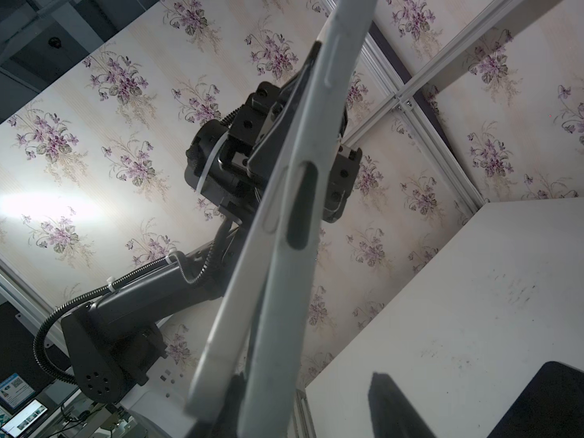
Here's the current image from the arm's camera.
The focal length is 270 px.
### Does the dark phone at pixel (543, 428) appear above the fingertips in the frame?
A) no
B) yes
A)

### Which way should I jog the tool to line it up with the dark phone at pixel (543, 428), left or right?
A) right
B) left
A)

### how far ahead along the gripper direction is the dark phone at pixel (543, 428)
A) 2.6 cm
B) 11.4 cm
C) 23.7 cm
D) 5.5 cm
B)

